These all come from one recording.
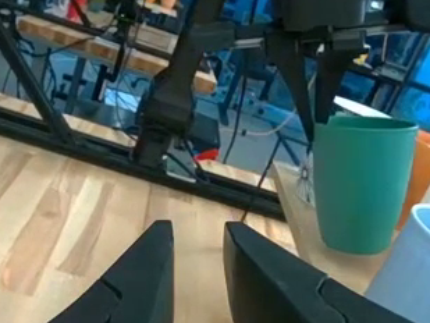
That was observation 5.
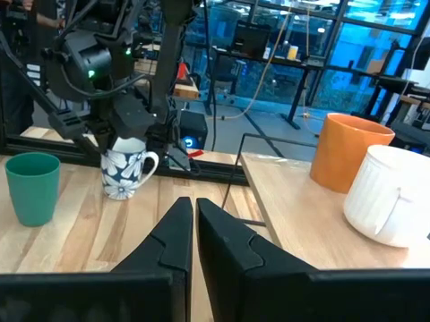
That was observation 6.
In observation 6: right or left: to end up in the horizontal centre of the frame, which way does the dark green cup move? right
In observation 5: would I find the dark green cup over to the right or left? right
